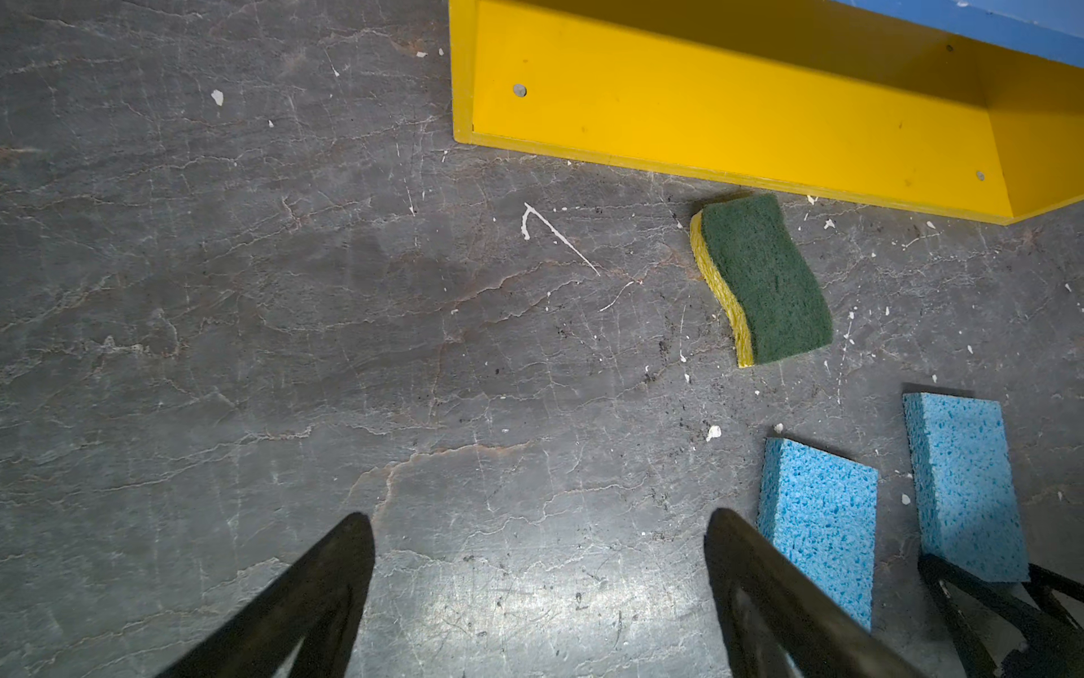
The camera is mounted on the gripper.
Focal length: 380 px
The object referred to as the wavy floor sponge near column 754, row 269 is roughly 110 mm long.
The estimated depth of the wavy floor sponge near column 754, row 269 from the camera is 264 mm.
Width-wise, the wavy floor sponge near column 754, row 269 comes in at 67 mm.
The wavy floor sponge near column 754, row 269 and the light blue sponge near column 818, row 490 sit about 143 mm from each other.
